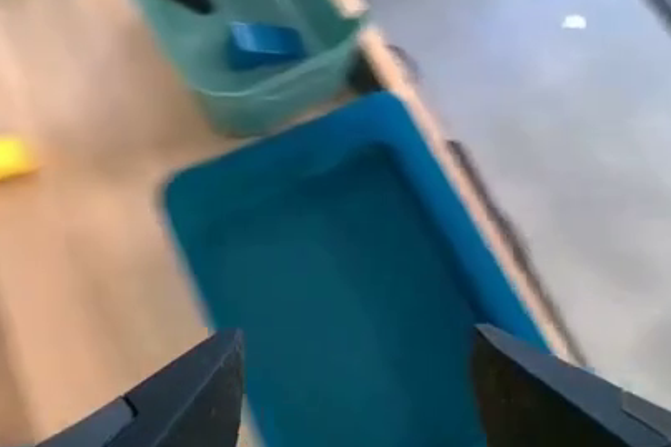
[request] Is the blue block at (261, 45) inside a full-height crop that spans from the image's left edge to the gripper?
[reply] yes
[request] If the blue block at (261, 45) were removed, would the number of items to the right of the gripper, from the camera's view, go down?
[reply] no
